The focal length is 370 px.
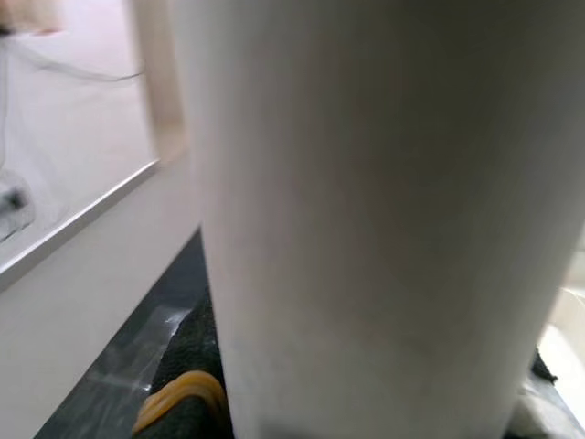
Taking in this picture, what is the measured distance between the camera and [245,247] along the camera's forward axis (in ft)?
0.19

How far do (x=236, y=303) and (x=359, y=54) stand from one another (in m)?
0.04

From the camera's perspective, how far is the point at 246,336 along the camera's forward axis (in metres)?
0.07

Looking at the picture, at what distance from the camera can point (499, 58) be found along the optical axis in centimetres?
4.3

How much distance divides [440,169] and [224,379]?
5.4cm

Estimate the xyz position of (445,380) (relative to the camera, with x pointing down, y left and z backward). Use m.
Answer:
(0.028, -0.025, -0.060)

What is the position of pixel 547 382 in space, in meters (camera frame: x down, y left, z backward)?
(0.031, -0.046, -0.067)

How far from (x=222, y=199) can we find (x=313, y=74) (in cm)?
2.4

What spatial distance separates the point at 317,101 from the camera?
46 millimetres

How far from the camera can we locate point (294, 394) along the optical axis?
0.212 ft

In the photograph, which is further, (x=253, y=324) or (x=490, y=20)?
(x=253, y=324)

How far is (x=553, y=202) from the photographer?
49mm

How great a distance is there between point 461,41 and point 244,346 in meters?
0.06

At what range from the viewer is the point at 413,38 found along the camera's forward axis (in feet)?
0.14

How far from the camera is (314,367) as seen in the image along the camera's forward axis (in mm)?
61

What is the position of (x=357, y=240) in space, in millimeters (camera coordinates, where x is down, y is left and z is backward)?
(4, -9, -50)

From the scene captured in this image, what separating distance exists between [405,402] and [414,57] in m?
0.06

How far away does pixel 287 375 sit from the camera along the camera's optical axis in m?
0.06
